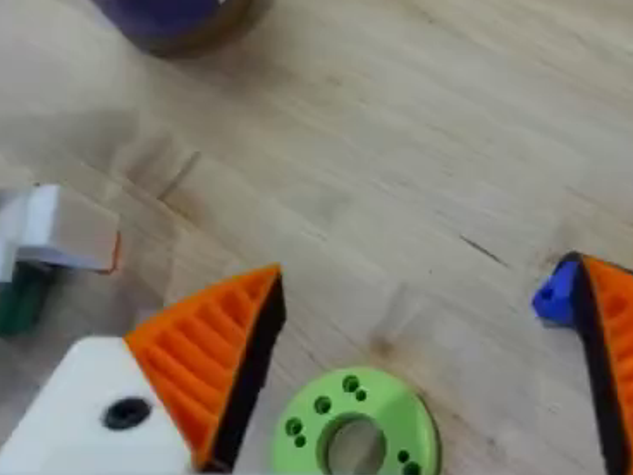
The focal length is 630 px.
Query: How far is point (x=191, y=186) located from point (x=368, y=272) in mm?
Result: 149 millimetres
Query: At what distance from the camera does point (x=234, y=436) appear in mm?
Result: 168 millimetres
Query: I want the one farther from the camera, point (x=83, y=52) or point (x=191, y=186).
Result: point (x=83, y=52)
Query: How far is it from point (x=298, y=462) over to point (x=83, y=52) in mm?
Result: 394 millimetres
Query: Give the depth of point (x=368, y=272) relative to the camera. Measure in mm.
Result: 395 millimetres
